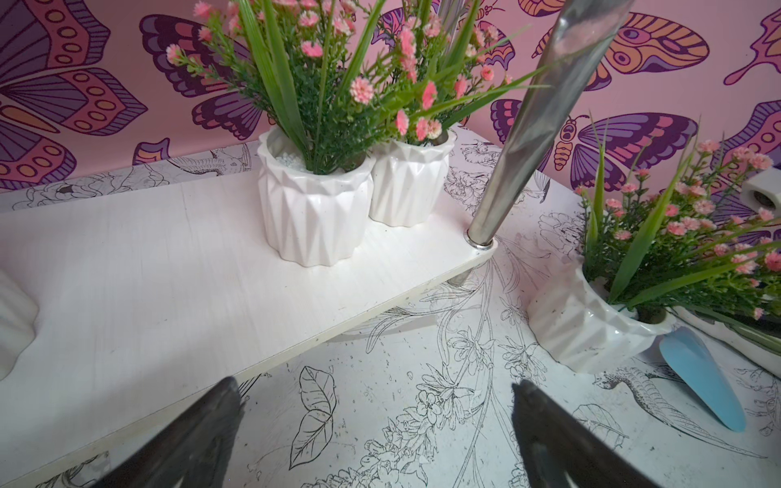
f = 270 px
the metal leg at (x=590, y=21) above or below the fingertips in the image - above
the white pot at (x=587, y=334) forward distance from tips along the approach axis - 12 centimetres
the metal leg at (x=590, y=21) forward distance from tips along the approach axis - 14 centimetres
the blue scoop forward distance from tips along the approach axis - 14 centimetres
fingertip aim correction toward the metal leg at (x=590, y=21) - 13 centimetres to the right, 12 centimetres up
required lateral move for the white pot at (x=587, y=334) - right
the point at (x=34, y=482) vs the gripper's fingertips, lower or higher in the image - lower
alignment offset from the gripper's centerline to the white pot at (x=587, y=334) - 19 centimetres to the right, 10 centimetres down
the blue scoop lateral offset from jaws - 32 centimetres to the right
